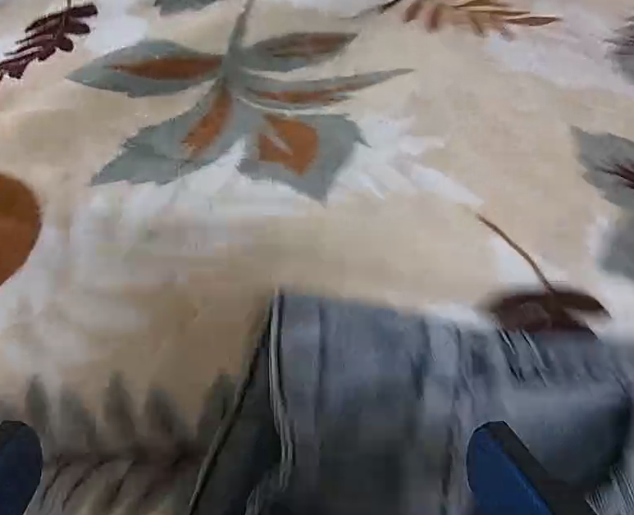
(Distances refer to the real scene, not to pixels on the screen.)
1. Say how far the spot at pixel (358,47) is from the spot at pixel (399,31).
~0.032 metres.
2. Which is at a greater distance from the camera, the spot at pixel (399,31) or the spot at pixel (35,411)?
The spot at pixel (399,31).
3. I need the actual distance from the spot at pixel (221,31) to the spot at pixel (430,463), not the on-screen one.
~0.229 metres.
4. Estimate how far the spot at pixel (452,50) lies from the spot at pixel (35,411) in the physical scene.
~0.283 metres.
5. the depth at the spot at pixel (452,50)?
~0.271 metres.
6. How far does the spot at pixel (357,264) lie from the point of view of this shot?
~0.201 metres.
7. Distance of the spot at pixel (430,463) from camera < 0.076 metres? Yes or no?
No.
